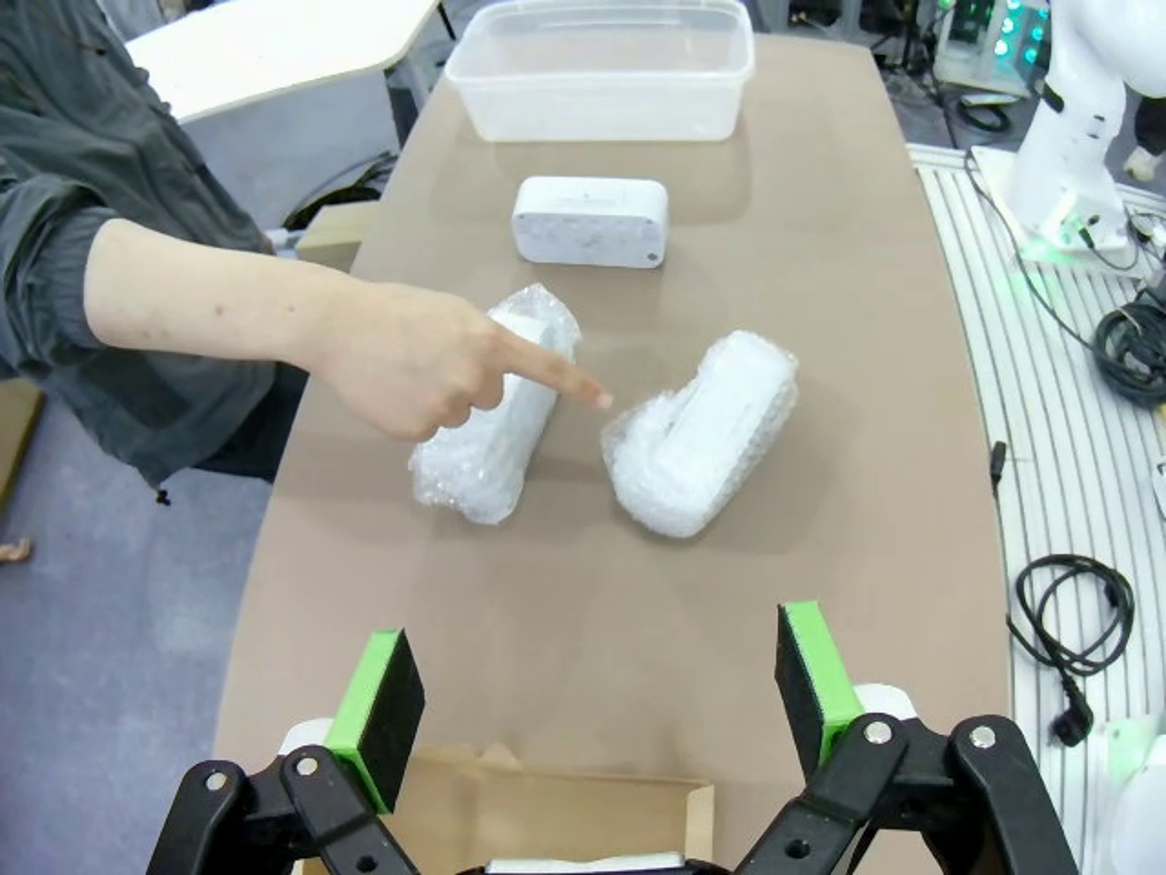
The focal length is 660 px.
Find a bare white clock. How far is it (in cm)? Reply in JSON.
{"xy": [587, 219], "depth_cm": 54.7}
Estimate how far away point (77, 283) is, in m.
0.34
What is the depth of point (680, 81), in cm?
58.3
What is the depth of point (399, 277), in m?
0.62
